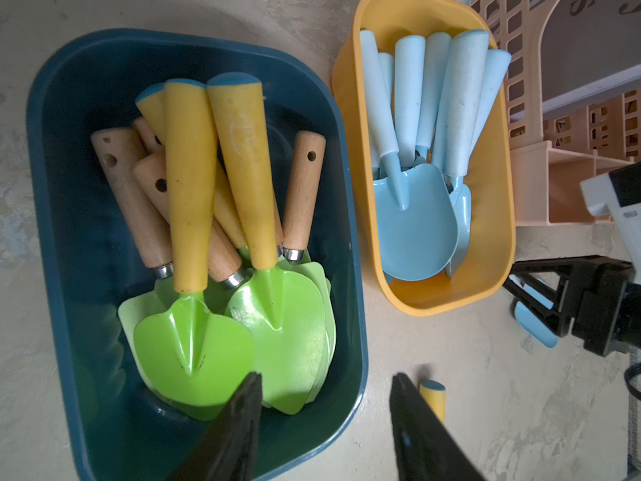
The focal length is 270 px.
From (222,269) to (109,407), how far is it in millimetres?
92

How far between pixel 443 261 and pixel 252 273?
137 millimetres

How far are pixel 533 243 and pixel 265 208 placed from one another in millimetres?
392

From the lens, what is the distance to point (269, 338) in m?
0.193

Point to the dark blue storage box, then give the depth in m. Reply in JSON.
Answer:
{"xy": [57, 233], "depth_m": 0.132}

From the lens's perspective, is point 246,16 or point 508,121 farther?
point 508,121

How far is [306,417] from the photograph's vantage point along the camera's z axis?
19.7 cm

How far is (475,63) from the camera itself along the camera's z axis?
0.643ft

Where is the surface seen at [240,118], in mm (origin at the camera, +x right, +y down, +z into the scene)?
(-37, -53, 126)

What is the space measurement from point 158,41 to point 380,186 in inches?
6.71

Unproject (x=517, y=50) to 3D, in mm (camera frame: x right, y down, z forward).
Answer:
(192, -173, 250)

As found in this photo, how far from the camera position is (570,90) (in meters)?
0.231

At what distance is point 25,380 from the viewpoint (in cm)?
17.5

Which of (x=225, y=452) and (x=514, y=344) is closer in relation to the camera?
(x=225, y=452)

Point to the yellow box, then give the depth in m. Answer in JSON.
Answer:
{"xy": [498, 233], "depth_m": 0.256}

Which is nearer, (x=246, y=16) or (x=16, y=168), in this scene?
(x=16, y=168)

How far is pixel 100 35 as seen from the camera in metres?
0.132

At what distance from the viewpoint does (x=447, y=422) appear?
30.7 cm

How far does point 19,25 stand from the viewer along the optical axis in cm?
17.0
